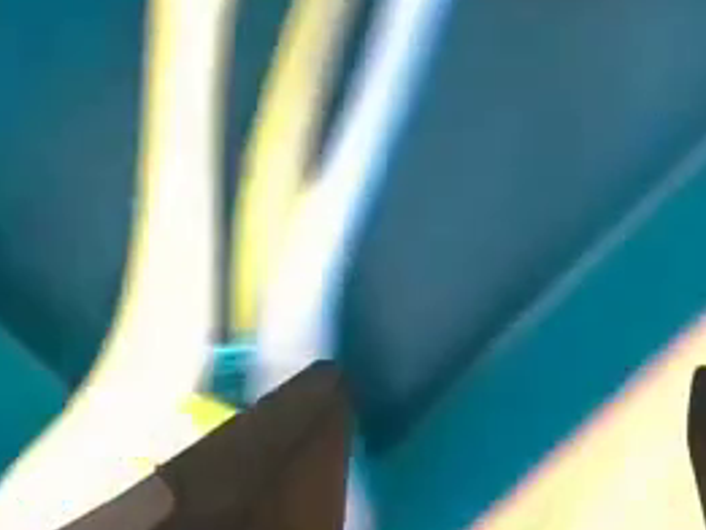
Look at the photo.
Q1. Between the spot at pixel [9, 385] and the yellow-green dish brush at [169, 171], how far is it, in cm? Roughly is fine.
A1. 9 cm.

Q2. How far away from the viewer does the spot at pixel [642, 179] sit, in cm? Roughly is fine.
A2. 23 cm.

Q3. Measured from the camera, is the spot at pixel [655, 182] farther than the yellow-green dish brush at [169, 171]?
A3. Yes.

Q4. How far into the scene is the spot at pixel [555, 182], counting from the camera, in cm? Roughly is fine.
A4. 24 cm.

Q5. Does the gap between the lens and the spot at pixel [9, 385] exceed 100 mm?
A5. Yes.

